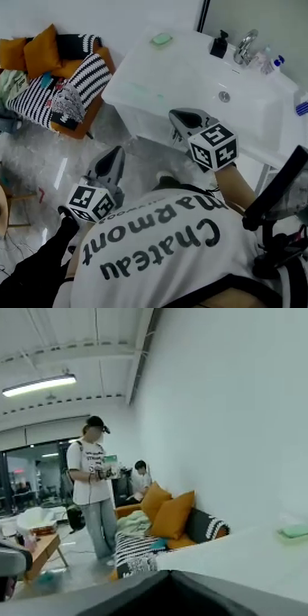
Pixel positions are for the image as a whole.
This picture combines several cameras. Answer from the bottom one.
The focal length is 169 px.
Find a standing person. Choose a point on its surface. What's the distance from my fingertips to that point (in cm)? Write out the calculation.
Where the fingertips would meet: at (161, 567), depth: about 10.7 cm
Standing person: at (92, 484), depth: about 168.7 cm
Forward = object depth - fingertip depth = 168.7 - 10.7 = 158.0 cm
Right of the fingertips: about -82.2 cm
Down from the fingertips: about -7.7 cm
Straight-line distance = sqrt(forward^2 + right^2 + down^2) = sqrt(158.0^2 + (-82.2)^2 + (-7.7)^2) = 178.3 cm
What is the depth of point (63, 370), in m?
2.267
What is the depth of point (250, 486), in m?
0.737
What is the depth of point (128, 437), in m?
3.812
